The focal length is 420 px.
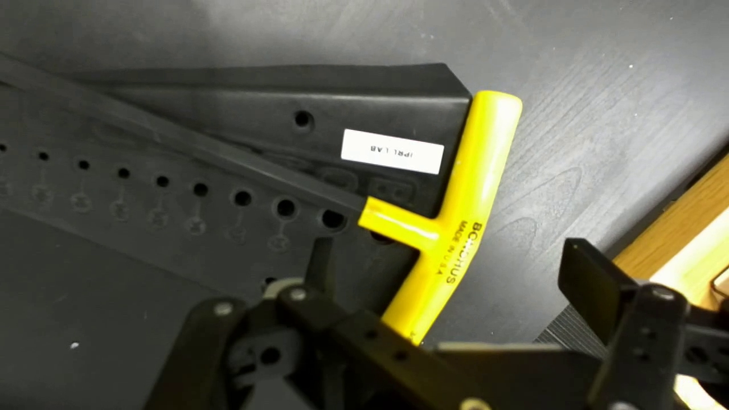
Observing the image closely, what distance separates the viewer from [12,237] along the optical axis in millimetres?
195

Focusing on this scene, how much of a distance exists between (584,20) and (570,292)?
0.487 feet

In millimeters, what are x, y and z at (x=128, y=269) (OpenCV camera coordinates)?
(-120, 32, 211)

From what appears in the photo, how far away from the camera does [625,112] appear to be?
0.240 m

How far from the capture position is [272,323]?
11.2cm

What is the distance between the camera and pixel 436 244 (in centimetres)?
16.6

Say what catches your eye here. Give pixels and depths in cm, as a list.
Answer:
- yellow T-handled screwdriver [484,154]: 16.0 cm
- flat black panel [228,110]: 16.5 cm

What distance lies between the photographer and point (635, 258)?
268 millimetres

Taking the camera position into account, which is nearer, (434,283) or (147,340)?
(434,283)

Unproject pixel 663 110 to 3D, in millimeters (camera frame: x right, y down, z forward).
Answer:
(173, -56, 245)

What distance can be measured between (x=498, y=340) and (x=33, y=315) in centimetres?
26.4

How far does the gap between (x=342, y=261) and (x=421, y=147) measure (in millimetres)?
60

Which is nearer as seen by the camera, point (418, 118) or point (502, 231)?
point (418, 118)

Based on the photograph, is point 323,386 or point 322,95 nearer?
point 323,386

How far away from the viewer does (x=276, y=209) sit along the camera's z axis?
0.176 m

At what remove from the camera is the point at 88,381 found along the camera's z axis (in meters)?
0.226

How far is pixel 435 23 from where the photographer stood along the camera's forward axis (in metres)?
0.203

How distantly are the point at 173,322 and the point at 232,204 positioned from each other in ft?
0.307
